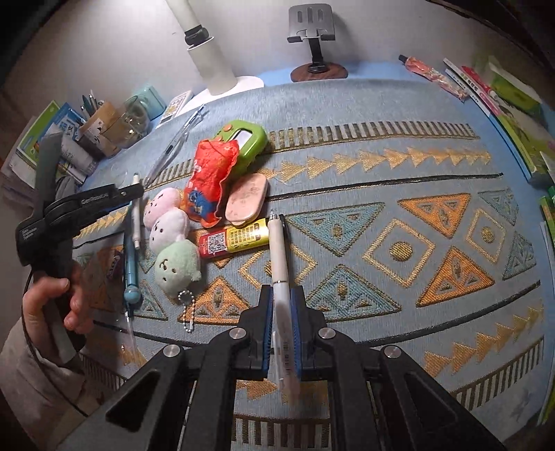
what depth is pixel 336,359 at roughly 6.4 cm
Where in the image can you see a patterned mat? If something is missing from the image, reply "NOT_FOUND". 382,139
Depth of pixel 177,219 from the viewer? roughly 17.5 cm
